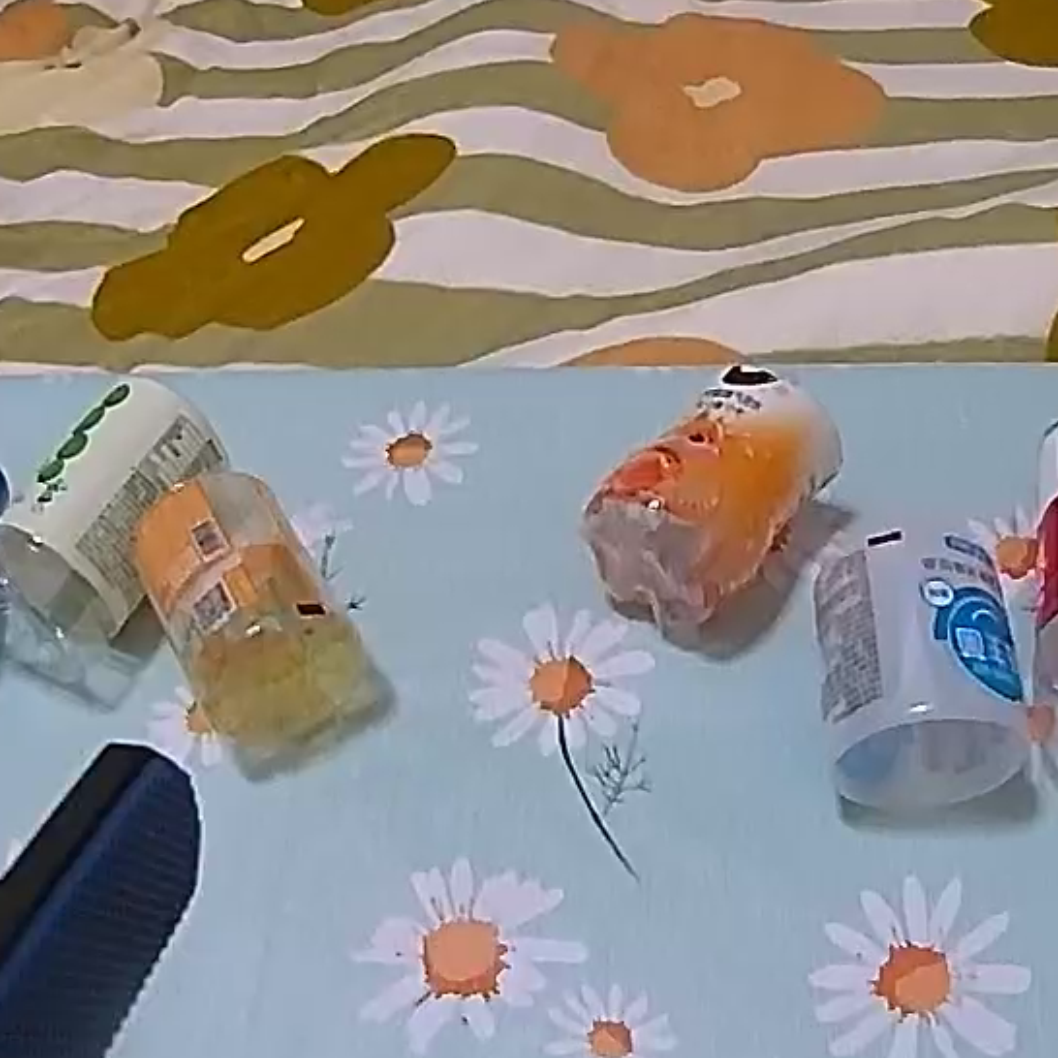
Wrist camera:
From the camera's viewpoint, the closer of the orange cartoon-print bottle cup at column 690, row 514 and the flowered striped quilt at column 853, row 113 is the orange cartoon-print bottle cup.
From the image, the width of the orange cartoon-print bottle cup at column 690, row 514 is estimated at 5.4 centimeters.
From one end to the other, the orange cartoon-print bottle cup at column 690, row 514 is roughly 9.8 centimeters.
